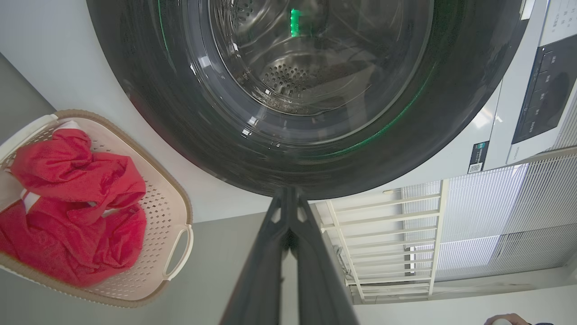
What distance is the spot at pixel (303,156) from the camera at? 34.7 cm.
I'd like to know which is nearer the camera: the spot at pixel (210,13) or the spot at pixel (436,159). The spot at pixel (210,13).
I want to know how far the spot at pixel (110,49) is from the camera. 26.3 cm.
